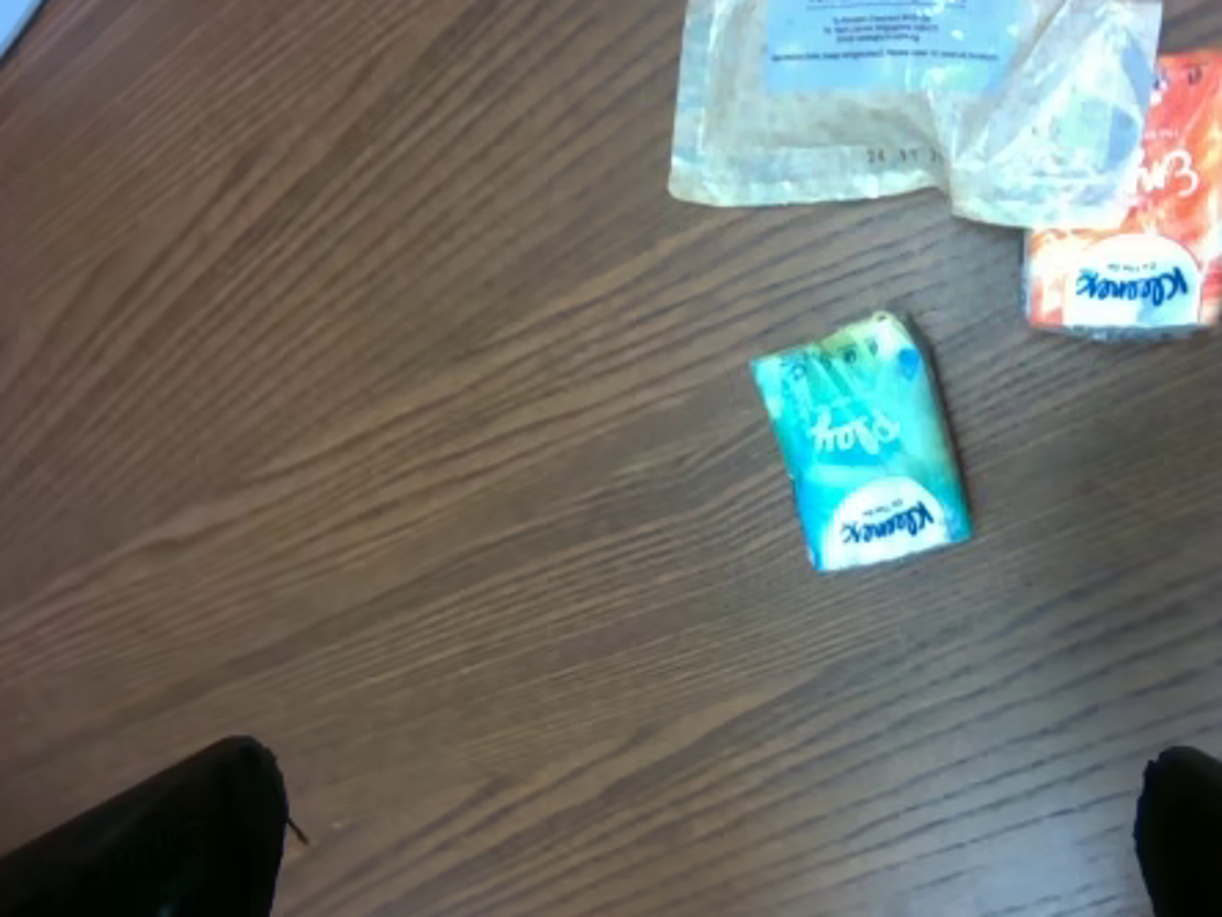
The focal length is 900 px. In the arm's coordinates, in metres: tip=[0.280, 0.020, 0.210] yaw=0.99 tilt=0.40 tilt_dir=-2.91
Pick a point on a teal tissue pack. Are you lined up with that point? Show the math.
Teal tissue pack: at (849, 392)
Spot straight below the gripper: (901, 486)
Error right in the picture ≈ -0.016 m
Error up in the picture ≈ 0.028 m
Picture right, in the arm's axes = (cos(yaw), sin(yaw)) = (cos(0.99), sin(0.99)) = (0.549, 0.836)
Picture up, in the arm's axes = (-sin(yaw), cos(yaw)) = (-0.836, 0.549)
Move = error right · picture right + error up · picture up = -0.016 · (0.549, 0.836) + 0.028 · (-0.836, 0.549) = (-0.032, 0.002) m
New position = tip + move = (0.280, 0.020) + (-0.032, 0.002) = (0.248, 0.022) m
Length of the move = √((-0.032)² + 0.002²) = 0.032 m
Lined up (within 0.02 m)? 0.032 ≥ 0.02, so no
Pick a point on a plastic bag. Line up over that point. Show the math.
Plastic bag: at (879, 83)
Spot straight below the gripper: (901, 486)
Error right in the picture ≈ -0.010 m
Error up in the picture ≈ 0.118 m
Picture right, in the arm's axes = (cos(yaw), sin(yaw)) = (cos(0.99), sin(0.99)) = (0.549, 0.836)
Picture up, in the arm's axes = (-sin(yaw), cos(yaw)) = (-0.836, 0.549)
Move = error right · picture right + error up · picture up = -0.010 · (0.549, 0.836) + 0.118 · (-0.836, 0.549) = (-0.104, 0.056) m
New position = tip + move = (0.280, 0.020) + (-0.104, 0.056) = (0.176, 0.076) m
Length of the move = √((-0.104)² + 0.056²) = 0.118 m
Lined up before moving (within 0.02 m)? 0.118 ≥ 0.02, so no
